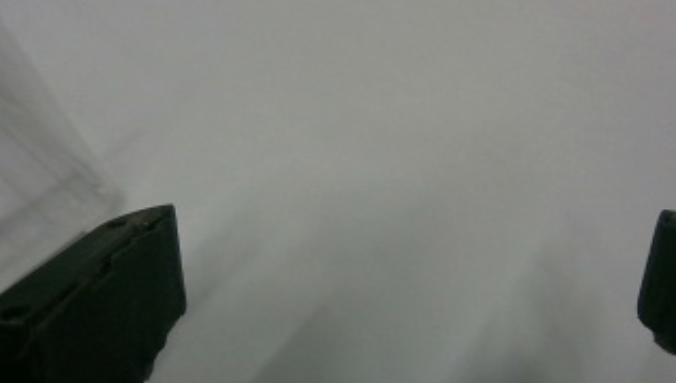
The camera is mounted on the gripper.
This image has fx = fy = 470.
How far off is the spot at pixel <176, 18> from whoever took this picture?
0.200 m.
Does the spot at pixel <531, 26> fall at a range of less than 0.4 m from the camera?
Yes.
